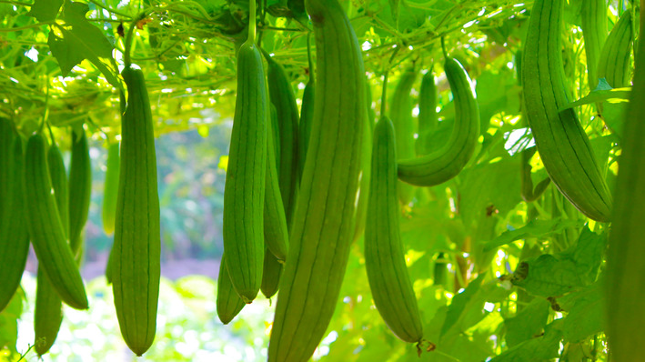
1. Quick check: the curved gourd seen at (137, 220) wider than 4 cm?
Yes
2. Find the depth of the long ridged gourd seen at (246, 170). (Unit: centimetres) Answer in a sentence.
Relative to the camera, the long ridged gourd seen at (246, 170) sits at a depth of 117.9 cm.
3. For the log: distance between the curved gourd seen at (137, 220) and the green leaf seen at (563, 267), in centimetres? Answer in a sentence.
As the crow flies, the curved gourd seen at (137, 220) to the green leaf seen at (563, 267) is 67.3 cm.
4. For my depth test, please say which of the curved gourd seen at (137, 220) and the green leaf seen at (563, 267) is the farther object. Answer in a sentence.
Between the curved gourd seen at (137, 220) and the green leaf seen at (563, 267), the one lying at greater depth is the green leaf.
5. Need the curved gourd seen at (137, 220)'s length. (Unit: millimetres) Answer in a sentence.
The object referred to as the curved gourd seen at (137, 220) is roughly 360 mm long.
